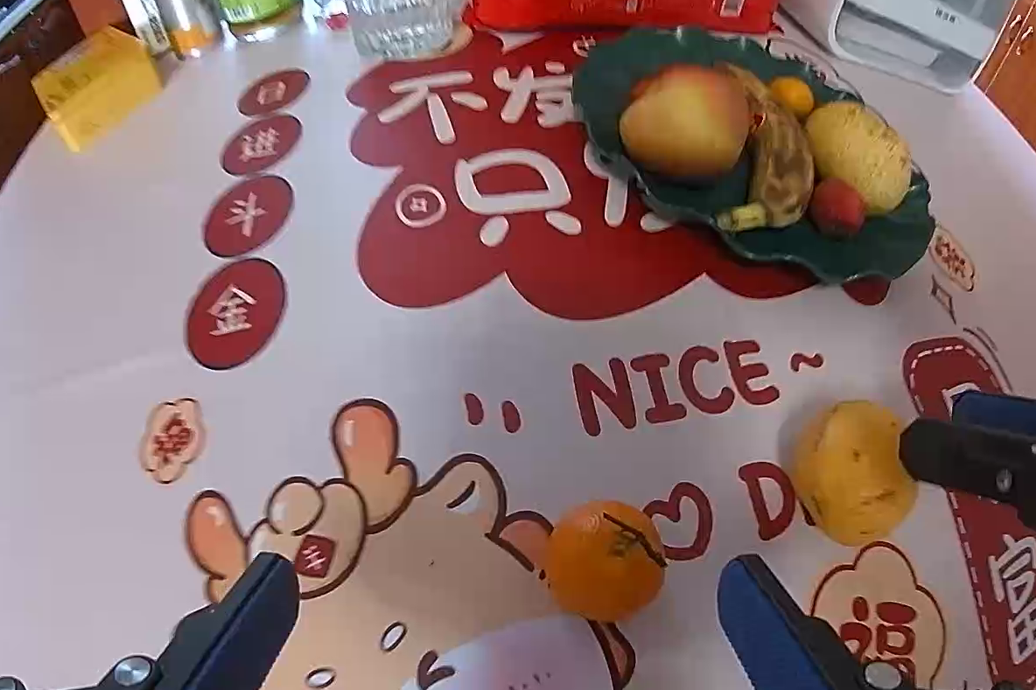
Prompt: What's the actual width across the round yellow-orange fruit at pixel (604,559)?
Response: 37 millimeters

